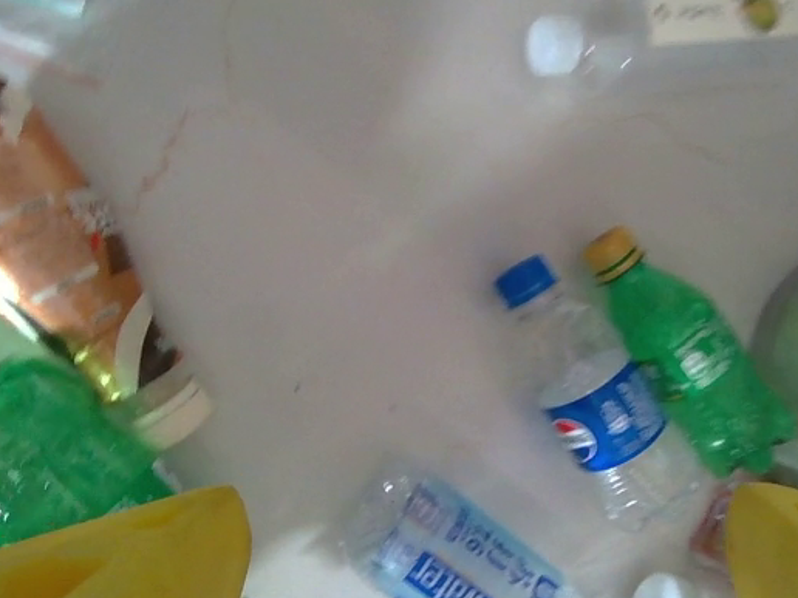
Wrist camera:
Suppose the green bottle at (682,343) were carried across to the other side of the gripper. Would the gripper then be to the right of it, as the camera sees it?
yes

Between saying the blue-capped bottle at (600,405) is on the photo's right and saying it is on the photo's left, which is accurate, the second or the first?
the first

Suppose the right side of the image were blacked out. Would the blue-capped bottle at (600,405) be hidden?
yes

